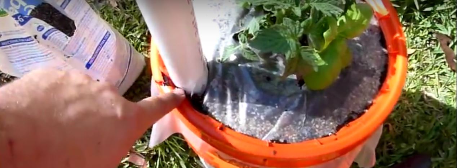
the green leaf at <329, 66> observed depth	1.08 metres
